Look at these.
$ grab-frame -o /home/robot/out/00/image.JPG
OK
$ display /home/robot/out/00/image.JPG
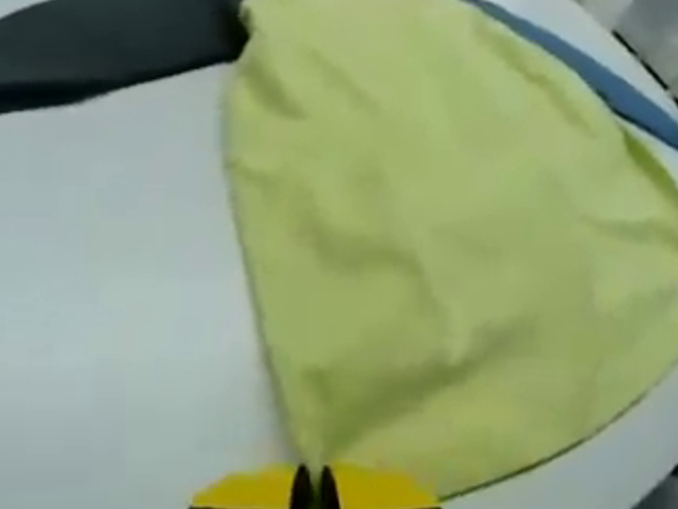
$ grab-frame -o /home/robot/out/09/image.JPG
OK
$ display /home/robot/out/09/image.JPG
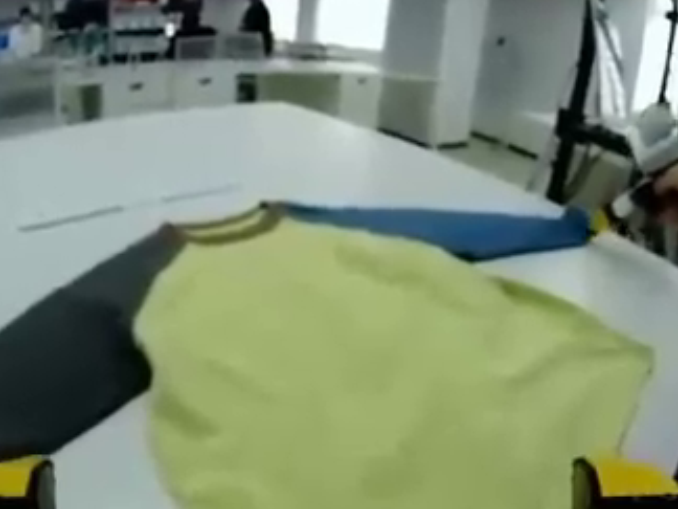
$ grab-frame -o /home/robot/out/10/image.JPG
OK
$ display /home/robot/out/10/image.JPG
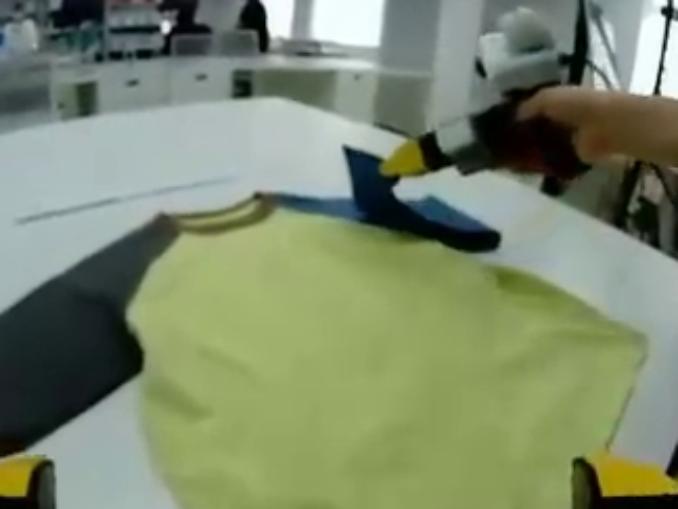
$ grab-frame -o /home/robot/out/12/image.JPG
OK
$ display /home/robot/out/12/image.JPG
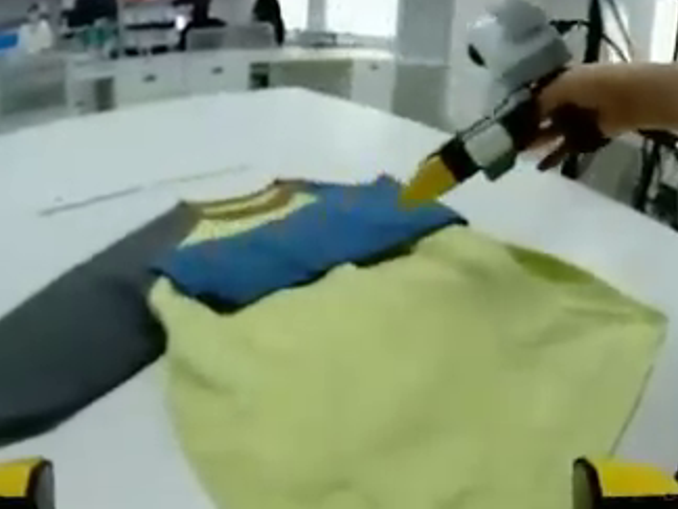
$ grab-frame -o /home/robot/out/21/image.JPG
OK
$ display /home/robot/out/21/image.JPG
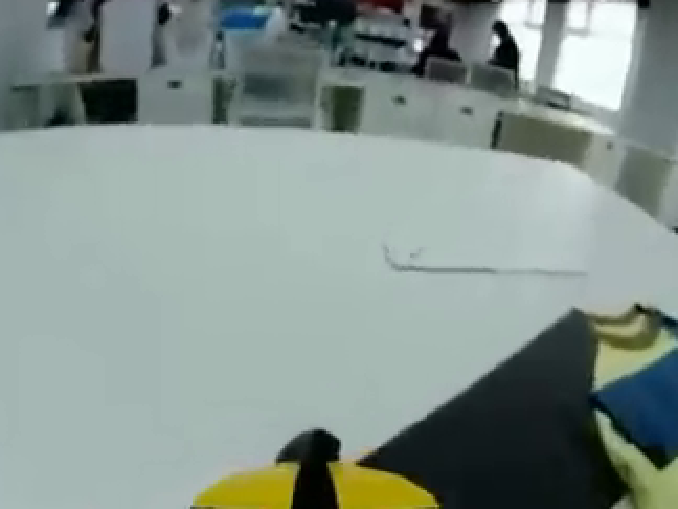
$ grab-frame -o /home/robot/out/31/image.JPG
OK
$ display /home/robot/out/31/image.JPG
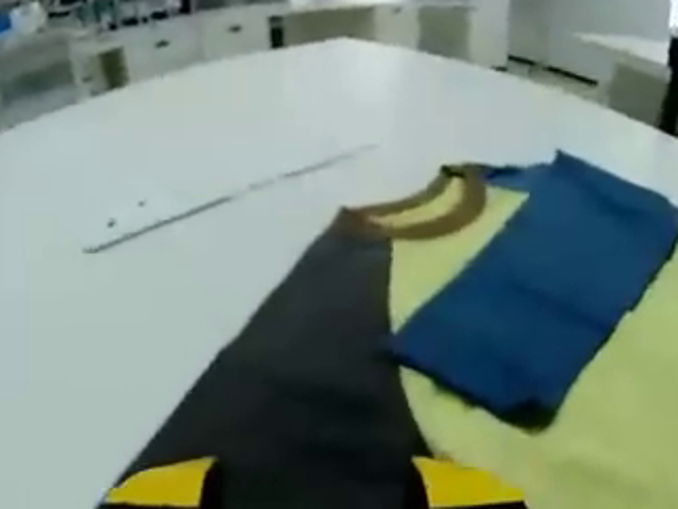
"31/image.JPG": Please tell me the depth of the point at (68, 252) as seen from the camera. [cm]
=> 30.1cm
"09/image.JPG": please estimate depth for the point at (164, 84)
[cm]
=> 218.0cm
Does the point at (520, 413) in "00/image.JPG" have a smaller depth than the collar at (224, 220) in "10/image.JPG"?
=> yep
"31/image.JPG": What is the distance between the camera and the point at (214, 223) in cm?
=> 32.5cm
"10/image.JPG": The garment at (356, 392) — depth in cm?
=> 25.7cm
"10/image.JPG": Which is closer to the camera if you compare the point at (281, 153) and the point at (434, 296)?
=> the point at (434, 296)
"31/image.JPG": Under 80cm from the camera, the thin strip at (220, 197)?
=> yep
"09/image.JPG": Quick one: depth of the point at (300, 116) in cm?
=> 107.2cm
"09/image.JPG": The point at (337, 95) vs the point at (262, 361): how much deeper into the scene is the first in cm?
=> 271.6cm
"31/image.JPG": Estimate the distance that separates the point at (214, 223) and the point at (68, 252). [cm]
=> 12.1cm
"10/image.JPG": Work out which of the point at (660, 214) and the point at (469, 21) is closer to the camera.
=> the point at (660, 214)
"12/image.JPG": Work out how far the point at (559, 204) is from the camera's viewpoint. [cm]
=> 56.3cm
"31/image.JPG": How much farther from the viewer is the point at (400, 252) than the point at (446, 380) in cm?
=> 9.0cm
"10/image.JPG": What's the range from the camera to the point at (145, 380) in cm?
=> 23.4cm
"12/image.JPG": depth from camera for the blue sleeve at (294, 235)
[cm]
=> 39.4cm
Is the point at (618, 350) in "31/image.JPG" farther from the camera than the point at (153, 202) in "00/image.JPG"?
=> yep
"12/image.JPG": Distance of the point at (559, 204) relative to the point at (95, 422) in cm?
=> 59.1cm
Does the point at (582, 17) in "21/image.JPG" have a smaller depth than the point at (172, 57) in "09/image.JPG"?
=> nope
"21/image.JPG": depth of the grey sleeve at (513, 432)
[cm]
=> 26.9cm
